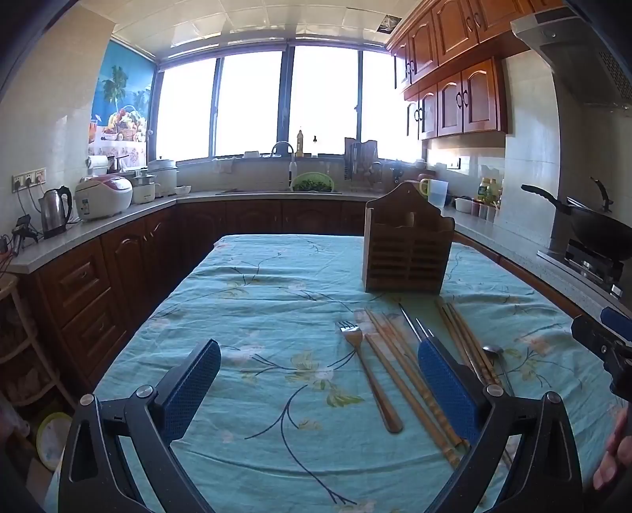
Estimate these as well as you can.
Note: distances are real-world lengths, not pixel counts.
Next, the distance between point (510, 346) and point (489, 267).
Around 0.34 metres, point to point.
the metal spoon vs point (357, 385), which is further away
The farther one is the metal spoon.
Quick one: depth of the teal floral tablecloth at (277, 308)?
It's about 0.35 metres away.
How far does the camera sit from the wooden slatted utensil holder?
0.38 metres, roughly.
Estimate how far from the lens point (209, 152) is.
Approximately 1.87 metres.
